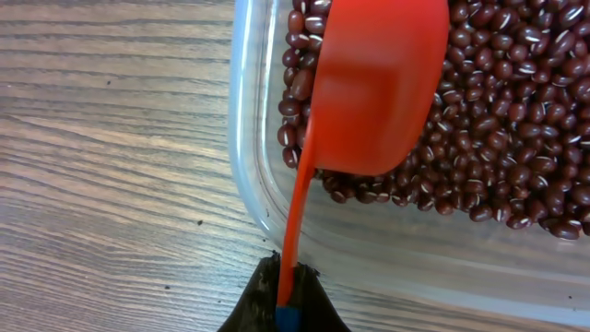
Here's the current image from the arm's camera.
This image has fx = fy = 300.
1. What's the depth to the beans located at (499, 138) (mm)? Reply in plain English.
From where the picture was taken, the beans located at (499, 138) is about 116 mm away.
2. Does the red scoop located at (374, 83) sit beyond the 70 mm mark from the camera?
yes
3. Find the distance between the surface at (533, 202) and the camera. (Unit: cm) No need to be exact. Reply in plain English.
The camera is separated from the surface at (533, 202) by 11 cm.
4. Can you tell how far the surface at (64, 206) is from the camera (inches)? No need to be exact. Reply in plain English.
The z-distance from the camera to the surface at (64, 206) is 7 in.
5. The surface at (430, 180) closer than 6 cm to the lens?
no
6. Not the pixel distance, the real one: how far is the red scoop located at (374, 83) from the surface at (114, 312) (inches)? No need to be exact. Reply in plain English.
In the real scene, the red scoop located at (374, 83) and the surface at (114, 312) are separated by 8 in, point to point.
